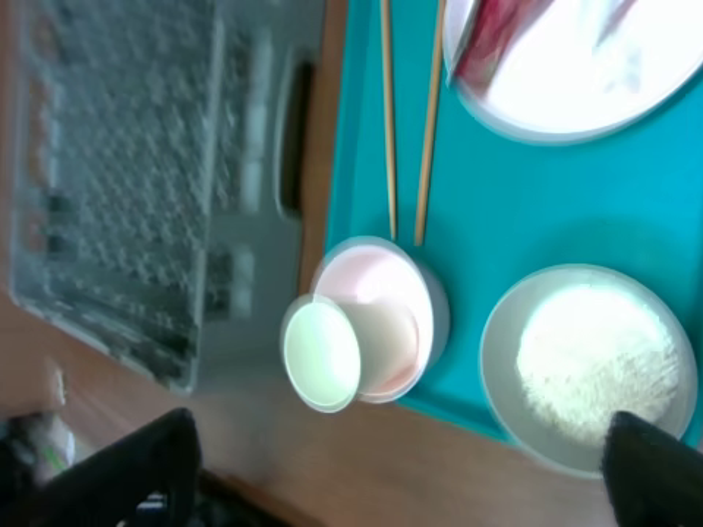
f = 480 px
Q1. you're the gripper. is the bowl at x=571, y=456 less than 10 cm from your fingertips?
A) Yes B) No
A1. B)

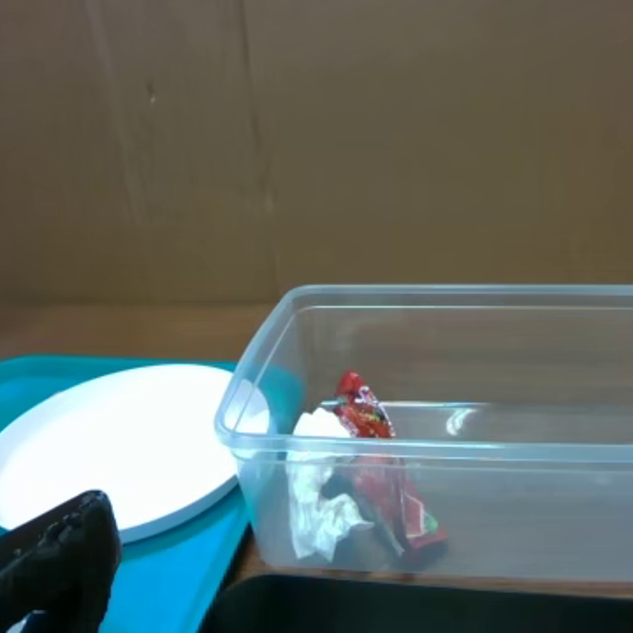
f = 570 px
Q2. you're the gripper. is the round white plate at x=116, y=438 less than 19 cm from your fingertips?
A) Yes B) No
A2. B)

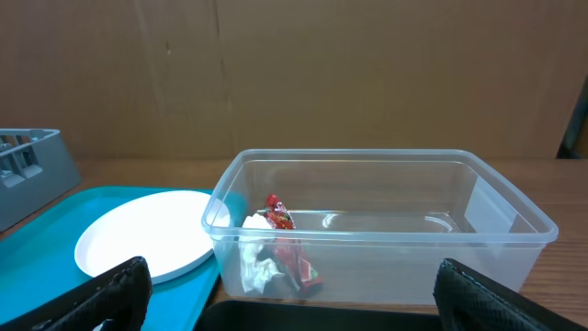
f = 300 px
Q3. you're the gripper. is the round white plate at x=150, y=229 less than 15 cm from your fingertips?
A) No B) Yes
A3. A)

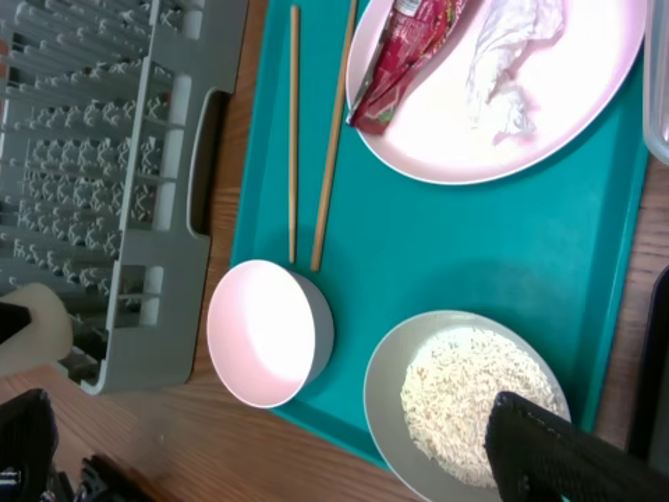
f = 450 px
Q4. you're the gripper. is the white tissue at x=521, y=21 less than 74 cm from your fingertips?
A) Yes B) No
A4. A)

